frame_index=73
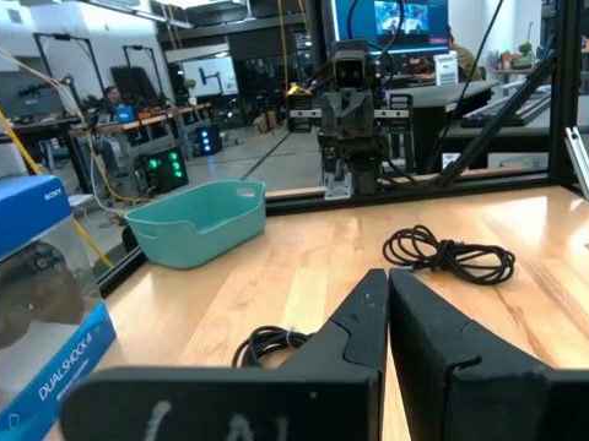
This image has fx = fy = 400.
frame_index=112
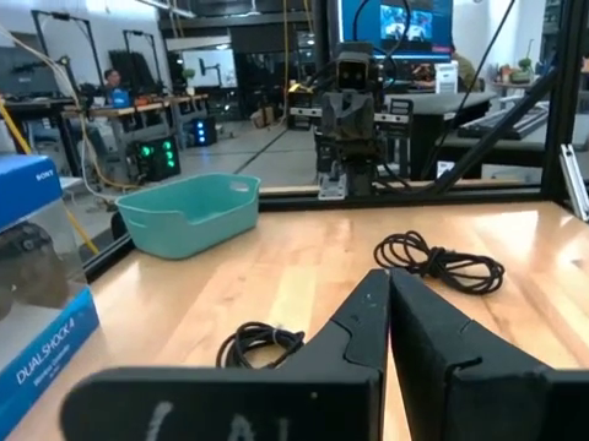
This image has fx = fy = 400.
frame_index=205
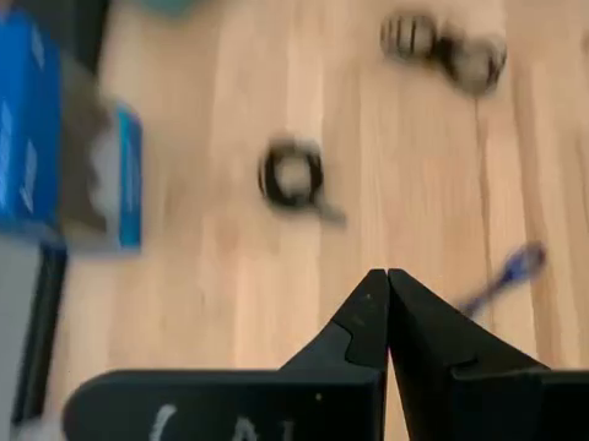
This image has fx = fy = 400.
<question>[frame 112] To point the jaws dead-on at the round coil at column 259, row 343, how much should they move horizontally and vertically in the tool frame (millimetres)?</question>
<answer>94 mm to the left, 177 mm down</answer>
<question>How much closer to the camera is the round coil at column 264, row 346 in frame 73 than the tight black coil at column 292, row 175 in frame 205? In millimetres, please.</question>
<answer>110 mm</answer>
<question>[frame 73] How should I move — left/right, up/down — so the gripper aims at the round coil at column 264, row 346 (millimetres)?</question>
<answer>88 mm to the left, 174 mm down</answer>
